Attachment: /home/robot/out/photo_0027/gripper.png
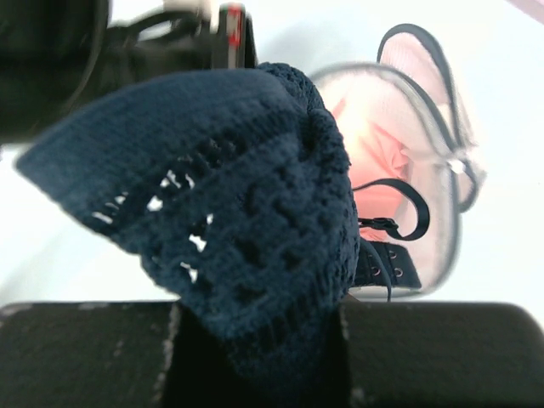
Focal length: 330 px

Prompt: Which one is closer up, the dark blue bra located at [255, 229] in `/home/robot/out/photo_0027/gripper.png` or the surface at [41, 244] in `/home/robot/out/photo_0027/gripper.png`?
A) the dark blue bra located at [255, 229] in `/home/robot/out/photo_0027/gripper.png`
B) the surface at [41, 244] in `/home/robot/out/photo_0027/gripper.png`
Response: A) the dark blue bra located at [255, 229] in `/home/robot/out/photo_0027/gripper.png`

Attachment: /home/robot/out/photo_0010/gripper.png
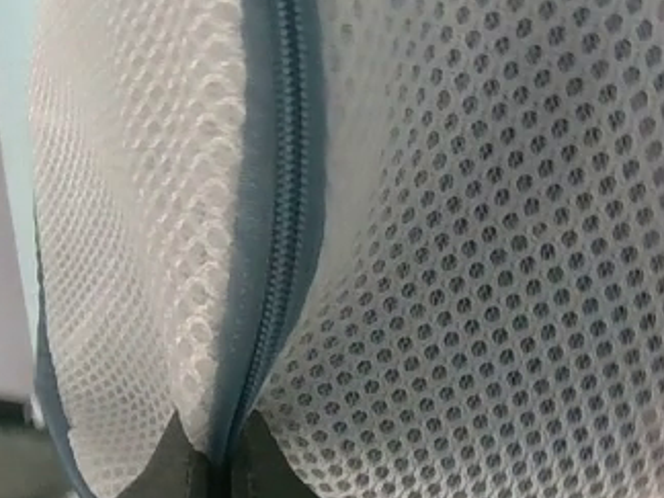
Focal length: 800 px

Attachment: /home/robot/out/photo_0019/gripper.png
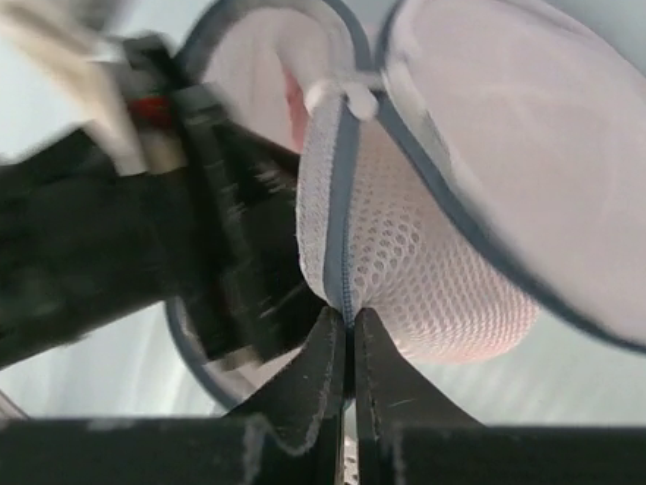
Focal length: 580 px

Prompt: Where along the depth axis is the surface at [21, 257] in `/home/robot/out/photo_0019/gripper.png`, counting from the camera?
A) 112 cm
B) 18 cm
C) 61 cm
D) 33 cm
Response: B) 18 cm

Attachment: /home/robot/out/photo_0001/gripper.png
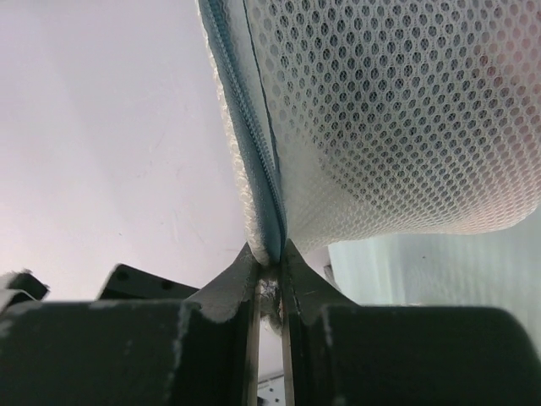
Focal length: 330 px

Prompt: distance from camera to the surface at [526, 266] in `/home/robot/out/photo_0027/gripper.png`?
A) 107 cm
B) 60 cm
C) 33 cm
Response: C) 33 cm

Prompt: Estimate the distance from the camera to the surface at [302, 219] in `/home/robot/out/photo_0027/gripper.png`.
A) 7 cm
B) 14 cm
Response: A) 7 cm

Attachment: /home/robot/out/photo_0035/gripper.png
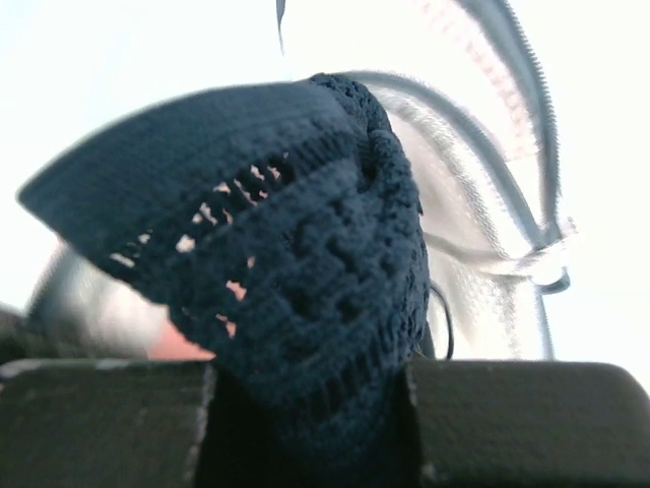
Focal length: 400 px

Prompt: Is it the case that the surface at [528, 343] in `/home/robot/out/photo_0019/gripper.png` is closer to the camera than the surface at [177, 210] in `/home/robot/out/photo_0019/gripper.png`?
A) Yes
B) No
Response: B) No

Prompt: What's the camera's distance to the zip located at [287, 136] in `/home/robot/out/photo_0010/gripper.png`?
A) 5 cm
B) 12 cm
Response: B) 12 cm

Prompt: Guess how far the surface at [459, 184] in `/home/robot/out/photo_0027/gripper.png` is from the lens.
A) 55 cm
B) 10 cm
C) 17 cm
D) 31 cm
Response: D) 31 cm

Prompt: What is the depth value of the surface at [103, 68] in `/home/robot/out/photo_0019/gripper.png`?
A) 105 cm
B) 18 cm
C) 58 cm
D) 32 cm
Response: B) 18 cm

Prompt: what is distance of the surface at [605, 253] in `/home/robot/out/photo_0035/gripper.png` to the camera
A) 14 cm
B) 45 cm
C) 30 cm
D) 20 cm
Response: C) 30 cm

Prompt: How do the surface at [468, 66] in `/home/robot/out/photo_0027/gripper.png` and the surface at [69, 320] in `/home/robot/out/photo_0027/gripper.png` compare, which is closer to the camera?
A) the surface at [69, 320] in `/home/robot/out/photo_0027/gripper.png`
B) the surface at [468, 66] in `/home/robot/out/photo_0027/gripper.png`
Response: A) the surface at [69, 320] in `/home/robot/out/photo_0027/gripper.png`

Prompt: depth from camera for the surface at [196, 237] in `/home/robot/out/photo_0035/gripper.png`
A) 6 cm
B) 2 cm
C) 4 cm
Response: A) 6 cm

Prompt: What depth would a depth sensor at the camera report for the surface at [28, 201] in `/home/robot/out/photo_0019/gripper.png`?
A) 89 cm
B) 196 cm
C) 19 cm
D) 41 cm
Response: C) 19 cm

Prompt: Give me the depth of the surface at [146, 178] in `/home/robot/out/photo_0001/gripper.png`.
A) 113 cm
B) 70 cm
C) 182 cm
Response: B) 70 cm

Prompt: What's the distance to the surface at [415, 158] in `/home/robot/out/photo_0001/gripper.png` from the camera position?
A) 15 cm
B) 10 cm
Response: A) 15 cm

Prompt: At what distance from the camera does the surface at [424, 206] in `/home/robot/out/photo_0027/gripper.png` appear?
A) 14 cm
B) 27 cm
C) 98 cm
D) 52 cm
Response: B) 27 cm

